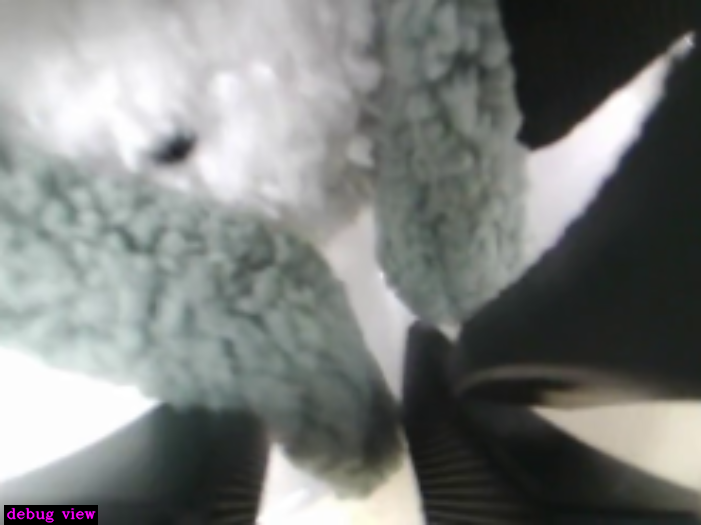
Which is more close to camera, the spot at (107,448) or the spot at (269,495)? It looks like the spot at (107,448) is nearer.
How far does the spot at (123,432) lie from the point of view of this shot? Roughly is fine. 7 cm, roughly.
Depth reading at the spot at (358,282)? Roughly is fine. About 15 cm.
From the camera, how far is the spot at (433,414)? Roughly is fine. About 9 cm.
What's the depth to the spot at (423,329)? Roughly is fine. I'd estimate 11 cm.
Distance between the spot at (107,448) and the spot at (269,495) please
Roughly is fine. Estimated: 9 cm.
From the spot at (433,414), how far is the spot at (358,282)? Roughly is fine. I'd say 6 cm.
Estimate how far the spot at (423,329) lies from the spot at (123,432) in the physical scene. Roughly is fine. Somewhere around 6 cm.
